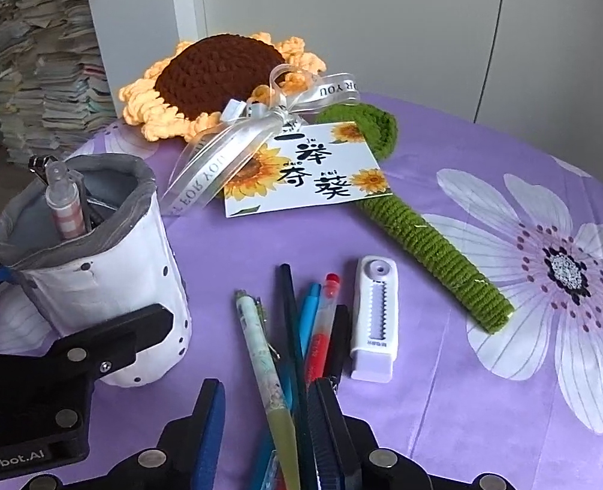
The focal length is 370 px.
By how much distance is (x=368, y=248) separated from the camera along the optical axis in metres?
0.24

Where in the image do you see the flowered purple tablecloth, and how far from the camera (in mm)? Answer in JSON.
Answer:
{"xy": [539, 339], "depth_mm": 196}

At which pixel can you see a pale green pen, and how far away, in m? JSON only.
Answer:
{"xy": [270, 387], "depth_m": 0.155}

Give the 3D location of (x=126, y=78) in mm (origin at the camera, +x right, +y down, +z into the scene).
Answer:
(-371, -382, 692)

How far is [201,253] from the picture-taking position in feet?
0.77

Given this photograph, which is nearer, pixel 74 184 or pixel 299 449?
pixel 74 184

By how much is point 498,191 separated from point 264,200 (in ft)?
0.70

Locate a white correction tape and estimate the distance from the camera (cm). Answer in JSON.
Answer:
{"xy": [376, 327], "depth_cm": 18.5}

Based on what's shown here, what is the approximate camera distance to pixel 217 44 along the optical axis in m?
0.31

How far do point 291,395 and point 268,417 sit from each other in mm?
14

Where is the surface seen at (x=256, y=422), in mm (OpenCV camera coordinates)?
(-20, 83, 159)

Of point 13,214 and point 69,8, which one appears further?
point 69,8

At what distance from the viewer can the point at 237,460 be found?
0.14 metres

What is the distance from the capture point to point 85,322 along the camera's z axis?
0.12 m

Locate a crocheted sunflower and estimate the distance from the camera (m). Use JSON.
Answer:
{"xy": [222, 76], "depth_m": 0.298}

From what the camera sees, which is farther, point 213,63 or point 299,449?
point 213,63

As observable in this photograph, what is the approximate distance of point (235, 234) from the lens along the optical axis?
0.806 feet

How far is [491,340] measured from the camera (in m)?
0.20

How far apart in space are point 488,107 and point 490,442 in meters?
0.57

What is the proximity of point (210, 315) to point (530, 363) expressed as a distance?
0.19 meters

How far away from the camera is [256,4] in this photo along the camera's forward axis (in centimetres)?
56.4

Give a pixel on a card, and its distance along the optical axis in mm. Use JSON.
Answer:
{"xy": [308, 175], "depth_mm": 249}
